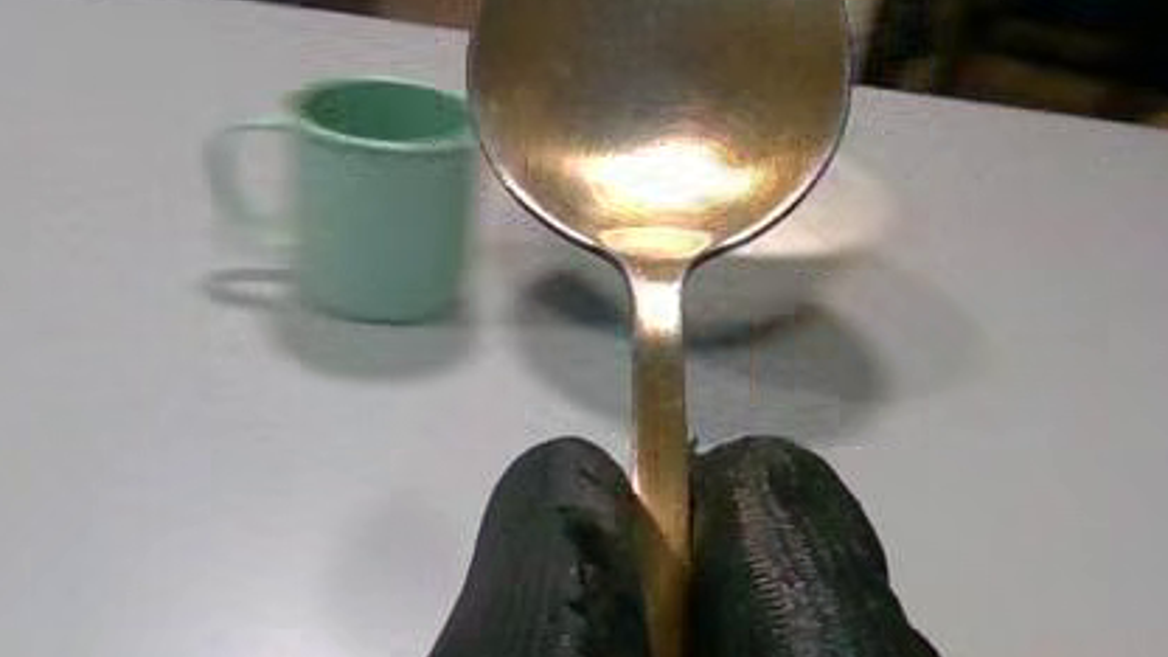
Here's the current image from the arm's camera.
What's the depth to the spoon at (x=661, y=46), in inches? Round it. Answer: 5in.
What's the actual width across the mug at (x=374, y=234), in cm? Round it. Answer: 10cm.
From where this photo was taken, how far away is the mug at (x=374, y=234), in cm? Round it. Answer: 43cm.
